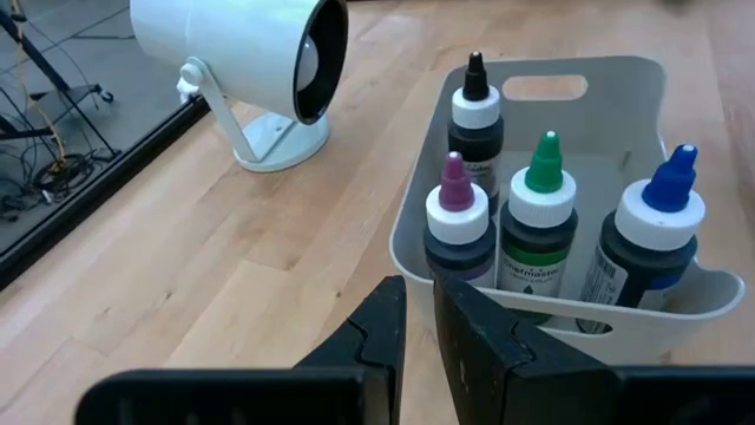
### Is the green-tipped bottle seen at (538,214) within 2.3 cm of the gripper's line of approach? Write 1 for yes and 0 for no.
0

### what in-plane offset gets the end effector aligned with the black-tipped bottle seen at (476,125) in the wrist cam view
Measure in cm.
4.6 cm to the right and 2.8 cm up

### By how much should the gripper move forward to bring its tips level with the purple-tipped bottle seen at (460,231)? Measure in cm.
5.7 cm

